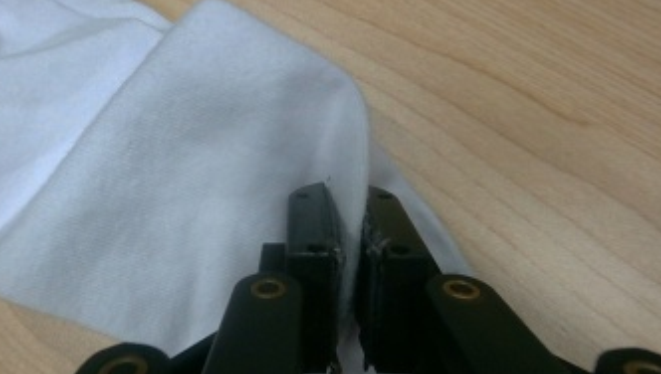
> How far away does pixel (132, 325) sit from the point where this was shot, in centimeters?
I'd estimate 9.3 cm.
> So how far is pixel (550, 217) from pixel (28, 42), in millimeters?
~159 mm
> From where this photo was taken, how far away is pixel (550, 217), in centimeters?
12.3 cm.
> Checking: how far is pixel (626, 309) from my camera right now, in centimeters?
Maybe 11.6 cm.
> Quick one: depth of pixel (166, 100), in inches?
About 4.2 in from the camera.
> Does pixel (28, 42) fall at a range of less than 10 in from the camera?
yep
